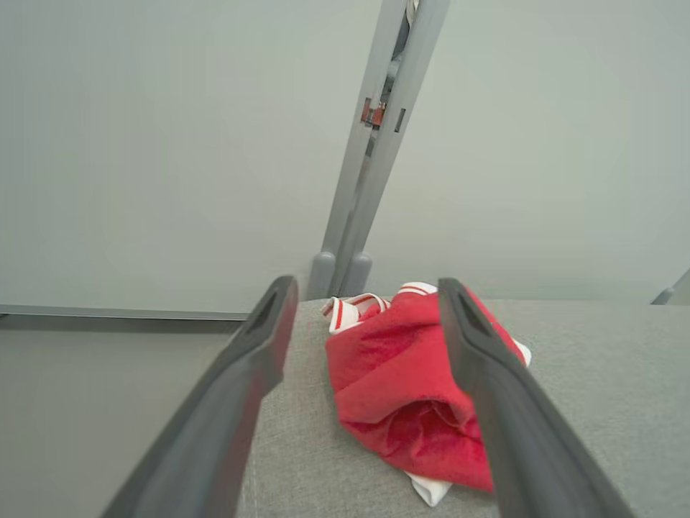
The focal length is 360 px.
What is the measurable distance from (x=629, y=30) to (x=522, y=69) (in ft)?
0.56

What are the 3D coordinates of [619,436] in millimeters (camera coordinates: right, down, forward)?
(226, 146, 278)

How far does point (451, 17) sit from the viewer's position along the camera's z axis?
45.7 cm

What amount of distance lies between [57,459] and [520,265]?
87.2cm

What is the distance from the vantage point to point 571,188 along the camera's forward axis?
0.66 meters

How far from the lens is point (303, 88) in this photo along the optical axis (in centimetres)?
47.4

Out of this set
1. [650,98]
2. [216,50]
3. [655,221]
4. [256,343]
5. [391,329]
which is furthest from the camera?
[655,221]

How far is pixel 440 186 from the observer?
0.61m

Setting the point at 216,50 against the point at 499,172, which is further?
the point at 499,172

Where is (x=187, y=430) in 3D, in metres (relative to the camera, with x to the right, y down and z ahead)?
(-0.029, 0.032, 0.066)

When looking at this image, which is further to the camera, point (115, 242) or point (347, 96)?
point (115, 242)

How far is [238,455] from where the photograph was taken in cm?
7.2

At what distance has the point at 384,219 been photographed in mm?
623

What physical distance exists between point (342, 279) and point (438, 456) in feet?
1.58

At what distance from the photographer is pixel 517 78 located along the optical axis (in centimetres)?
51.8

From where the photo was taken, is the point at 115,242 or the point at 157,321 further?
the point at 157,321

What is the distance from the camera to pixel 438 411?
0.22 metres

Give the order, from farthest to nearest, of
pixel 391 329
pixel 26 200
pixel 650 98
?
pixel 650 98, pixel 26 200, pixel 391 329

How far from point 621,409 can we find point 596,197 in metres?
0.53

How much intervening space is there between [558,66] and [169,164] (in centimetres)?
58.8

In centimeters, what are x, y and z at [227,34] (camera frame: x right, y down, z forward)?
(-14.1, -26.8, 42.0)

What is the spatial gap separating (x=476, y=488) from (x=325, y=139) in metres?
0.45

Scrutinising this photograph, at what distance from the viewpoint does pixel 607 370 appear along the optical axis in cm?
34.5
